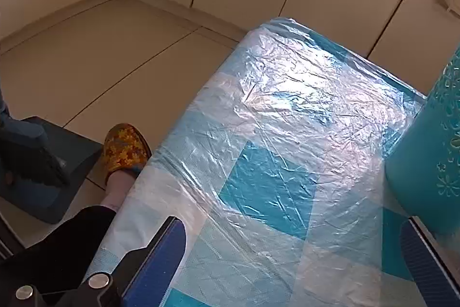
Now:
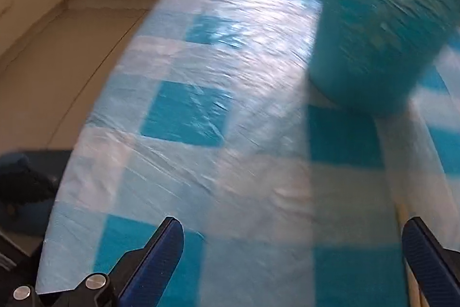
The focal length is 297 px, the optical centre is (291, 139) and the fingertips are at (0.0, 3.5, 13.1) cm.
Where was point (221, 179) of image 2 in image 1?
[301, 276]
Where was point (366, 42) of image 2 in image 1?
out of view
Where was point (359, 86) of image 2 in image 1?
[437, 203]
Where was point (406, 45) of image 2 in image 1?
out of view
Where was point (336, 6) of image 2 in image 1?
[444, 121]
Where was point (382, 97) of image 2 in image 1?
[451, 218]
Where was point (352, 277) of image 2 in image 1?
out of view
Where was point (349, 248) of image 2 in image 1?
out of view
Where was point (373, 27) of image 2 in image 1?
out of view
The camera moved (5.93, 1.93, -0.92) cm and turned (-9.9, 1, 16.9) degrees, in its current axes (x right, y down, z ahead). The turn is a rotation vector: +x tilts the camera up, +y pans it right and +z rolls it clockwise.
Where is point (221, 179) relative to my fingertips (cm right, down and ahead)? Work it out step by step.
In image 1: (301, 276)
Lens distortion: large, but it has little effect on this depth
Corrected for the turn = (301, 276) rotated by (9.9, -1, -16.9) degrees = (325, 211)
Disparity in x = 325 - 221 = 104 px
Pixels from centre = 325 - 291 = 34 px
Depth = (focal length * move right - pixels from centre * move ahead) / disparity = (297 * 5.93 - 34 * (-0.92)) / 104 = (1761.21 - (-31.28)) / 104 = 1792.49 / 104 = 17.2 cm
Right of the camera = (x - centre x) * depth / focal length = (221 - 291) * 17.2 / 297 = -4.1 cm
Down from the camera = (y - centre y) * depth / focal length = (179 - 139) * 17.2 / 297 = 2.3 cm
Offset = (right, down, depth) - fingertips = (-4.1, 2.3, 17.2) - (0.0, 3.5, 13.1) = (-4.1, -1.2, 4.1) cm
Between the fingers? no
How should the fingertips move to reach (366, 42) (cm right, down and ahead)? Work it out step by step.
In image 1: out of view, so can't triangulate
Depth by eye ≈ 18.4 cm
Right of the camera ≈ 5.0 cm
Down from the camera ≈ -6.4 cm
Offset = (right, down, depth) - fingertips = (5.0, -6.4, 18.4) - (0.0, 3.5, 13.1) = (5.0, -9.9, 5.3) cm
Between the fingers? no
